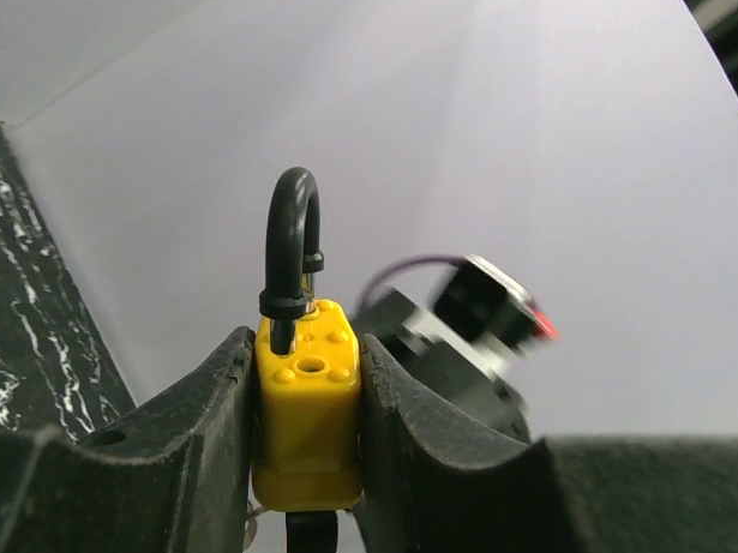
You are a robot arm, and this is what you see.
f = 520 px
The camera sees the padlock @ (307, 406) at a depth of 4.4in.
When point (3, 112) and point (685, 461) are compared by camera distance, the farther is point (3, 112).
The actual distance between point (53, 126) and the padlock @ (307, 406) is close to 36.1in.
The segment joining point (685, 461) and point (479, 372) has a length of 9.7in.
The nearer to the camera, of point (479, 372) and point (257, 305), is point (479, 372).
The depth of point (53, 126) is 32.2in.
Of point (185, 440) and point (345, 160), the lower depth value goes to point (185, 440).
